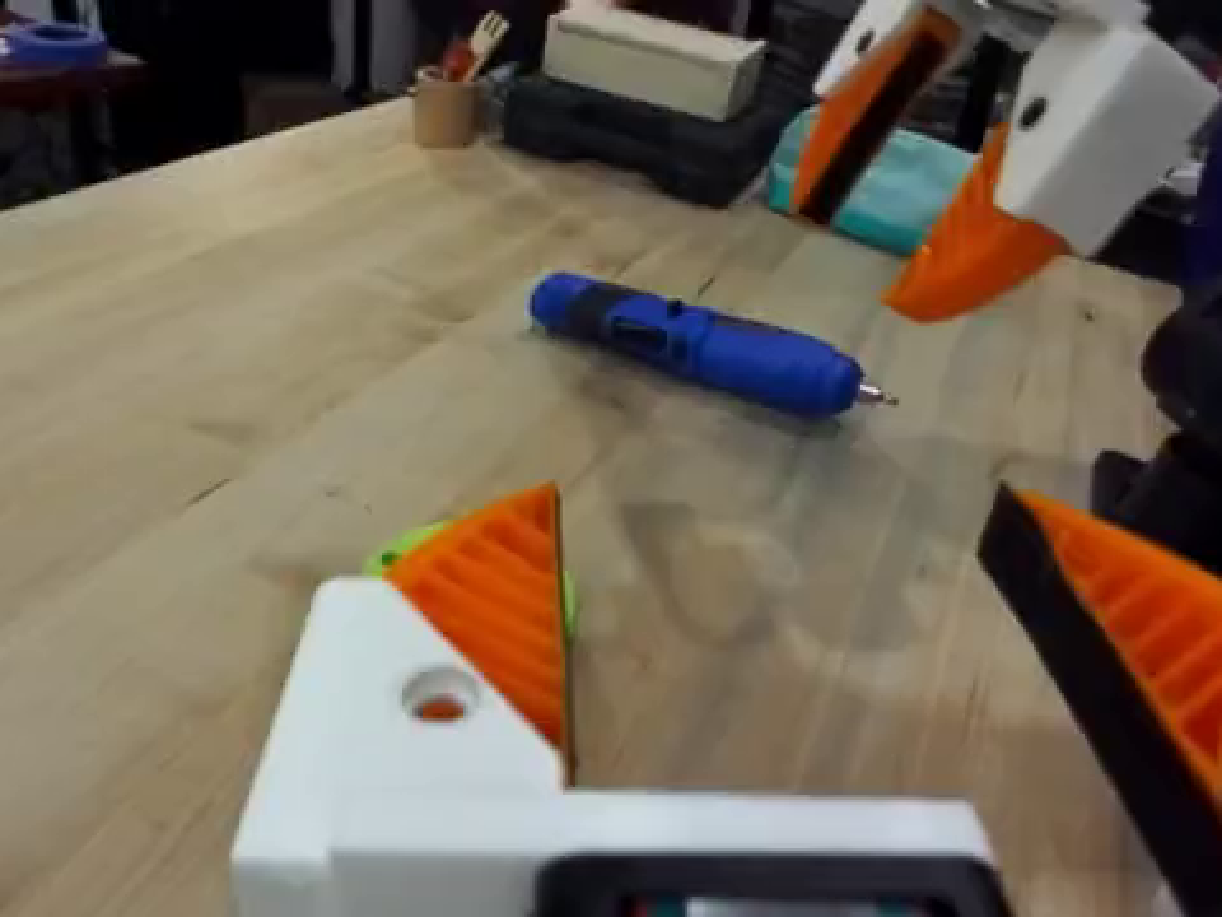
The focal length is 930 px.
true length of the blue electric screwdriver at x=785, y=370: 9 in
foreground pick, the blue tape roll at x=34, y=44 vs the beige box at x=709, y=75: the beige box
